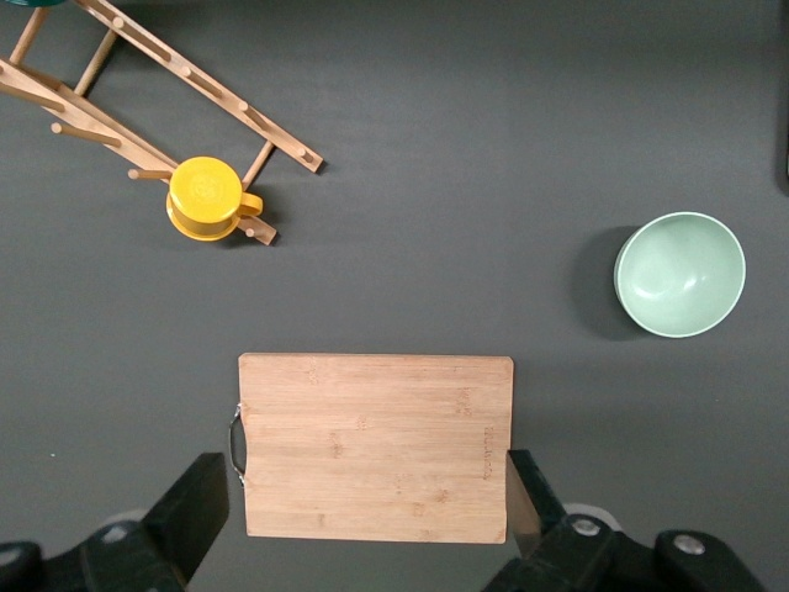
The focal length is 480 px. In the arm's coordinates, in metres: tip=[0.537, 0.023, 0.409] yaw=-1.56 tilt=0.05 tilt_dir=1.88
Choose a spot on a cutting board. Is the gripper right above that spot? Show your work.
Cutting board: pixel (371, 447)
Where the gripper would land: (407, 317)
Gap right in the picture ~ -0.046 m
Gap up in the picture ~ -0.159 m
Picture right, in the arm's axes = (cos(yaw), sin(yaw)) = (cos(-1.56), sin(-1.56)) = (0.011, -1.000)
Picture up, in the arm's axes = (-sin(yaw), cos(yaw)) = (1.000, 0.011)
Move = gap right * picture right + gap up * picture up = -0.046 * (0.011, -1.000) + (-0.159) * (1.000, 0.011) = (-0.160, 0.044) m
New position = tip + move = (0.537, 0.023) + (-0.160, 0.044) = (0.377, 0.067) m
Distance to move = sqrt((-0.160)**2 + 0.044**2) = 0.166 m
Lined up (within 0.02 m)? 0.166 >= 0.02, so no
